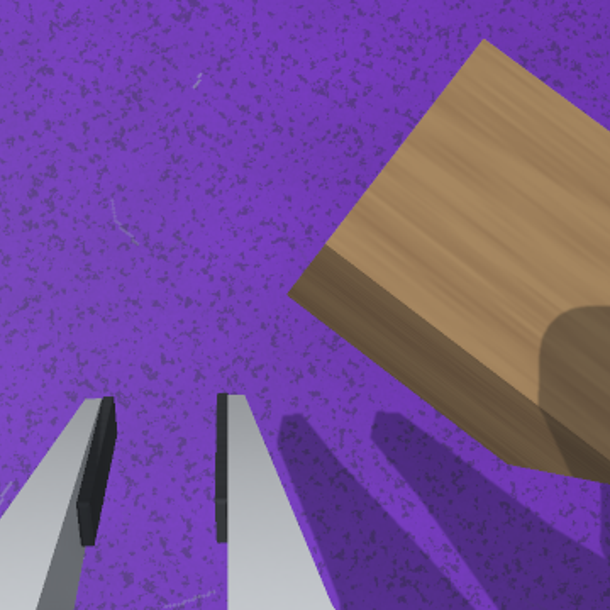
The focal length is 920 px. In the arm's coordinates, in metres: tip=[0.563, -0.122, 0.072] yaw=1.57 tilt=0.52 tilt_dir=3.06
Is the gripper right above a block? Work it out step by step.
Block: pixel (541, 282)
Going straight down, the gripper lands at: (178, 410)
Offset right in the image: about 0.052 m
Offset up in the image: about 0.016 m
Image right, in the arm's axes = (cos(yaw), sin(yaw)) = (cos(1.57), sin(1.57)) = (0.001, 1.000)
Image up, in the arm's axes = (-sin(yaw), cos(yaw)) = (-1.000, 0.001)
Move = offset right * image right + offset up * image up = 0.052 * (0.001, 1.000) + 0.016 * (-1.000, 0.001) = (-0.016, 0.052) m
New position = tip + move = (0.563, -0.122) + (-0.016, 0.052) = (0.547, -0.070) m
Length of the move = sqrt((-0.016)^2 + 0.052^2) = 0.054 m
Lined up (within 0.02 m)? 0.054 >= 0.02, so no
